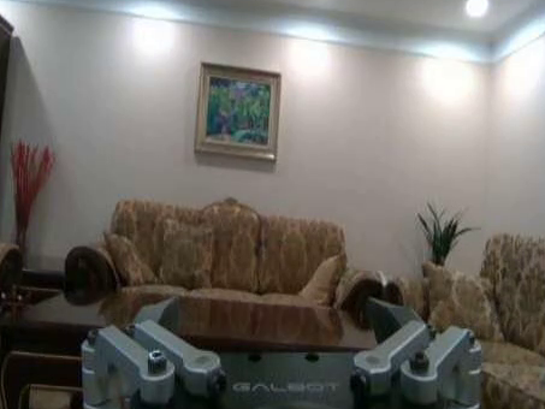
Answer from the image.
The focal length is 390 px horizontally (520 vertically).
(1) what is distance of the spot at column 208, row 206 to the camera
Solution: About 3.50 m from the camera.
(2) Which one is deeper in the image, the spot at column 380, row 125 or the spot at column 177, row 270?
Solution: That would be the spot at column 380, row 125.
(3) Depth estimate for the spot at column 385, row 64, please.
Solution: The spot at column 385, row 64 sits about 3.91 m away.
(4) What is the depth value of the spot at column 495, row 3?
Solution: The depth is 3.48 m.
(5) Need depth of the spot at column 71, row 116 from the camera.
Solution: 3.50 m from the camera.
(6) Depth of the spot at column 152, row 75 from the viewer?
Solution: The depth is 3.62 m.
